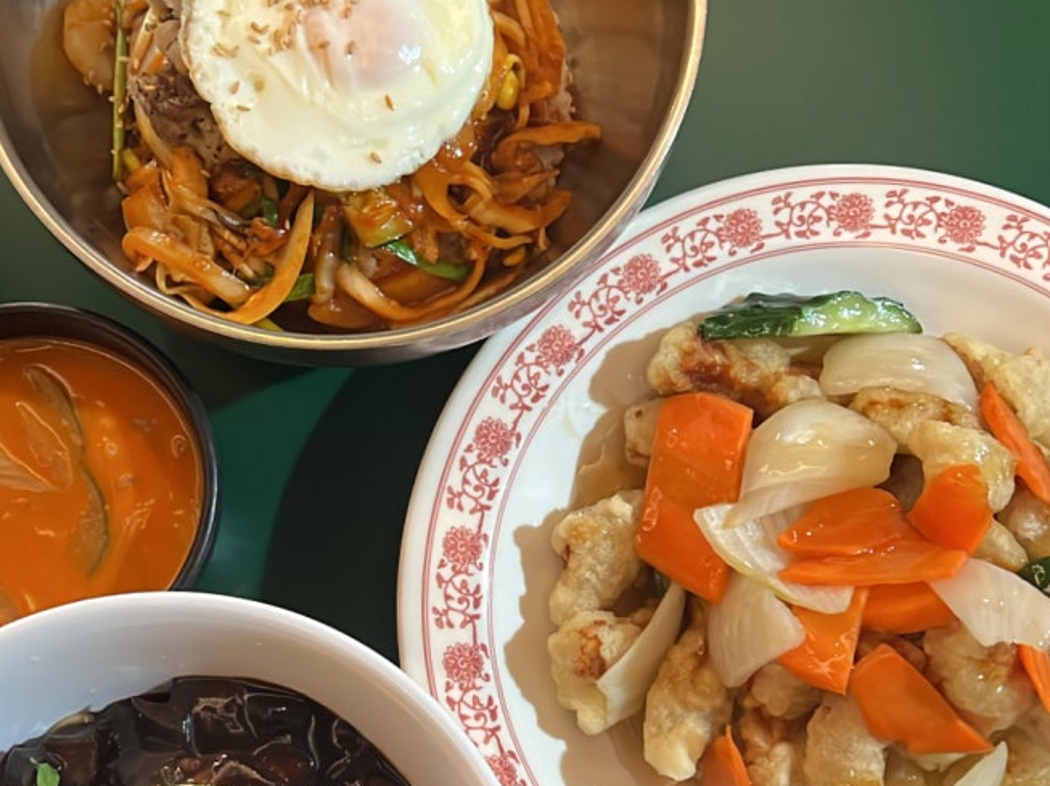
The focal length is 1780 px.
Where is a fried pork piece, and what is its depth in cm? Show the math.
Position in the image: (730, 370)
Opposite edges: (653, 357), (819, 384)
Size in the image = √((819 - 653)² + (384 - 357)²) = 168 px
Actual size ≈ 4.9 cm
Depth = focal length × actual size / size in the image = 1780 × 4.9 / 168 = 51.9 cm
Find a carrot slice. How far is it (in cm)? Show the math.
Position in the image: (692, 486)
Opposite edges: (679, 584), (706, 393)
Size in the image = √((706 - 679)² + (584 - 393)²) = 193 px
Actual size ≈ 5.6 cm
Depth = focal length × actual size / size in the image = 1780 × 5.6 / 193 = 51.6 cm
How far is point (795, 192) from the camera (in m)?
0.530
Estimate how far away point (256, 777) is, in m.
0.435
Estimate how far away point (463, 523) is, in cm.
51.6
